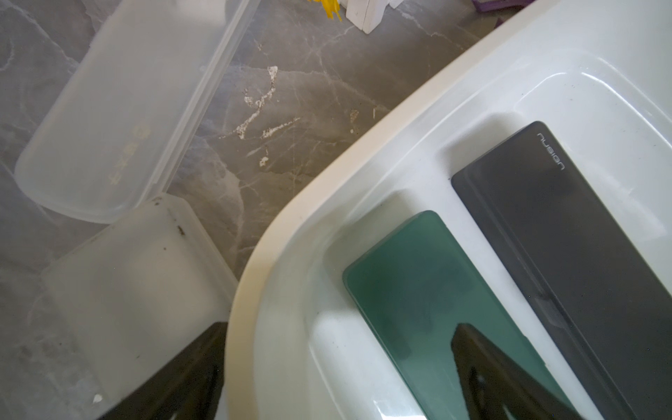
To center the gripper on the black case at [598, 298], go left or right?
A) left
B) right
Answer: B)
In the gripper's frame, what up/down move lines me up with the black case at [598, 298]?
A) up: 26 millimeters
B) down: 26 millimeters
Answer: B)
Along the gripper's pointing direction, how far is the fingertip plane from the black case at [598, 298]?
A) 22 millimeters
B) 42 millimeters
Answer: B)
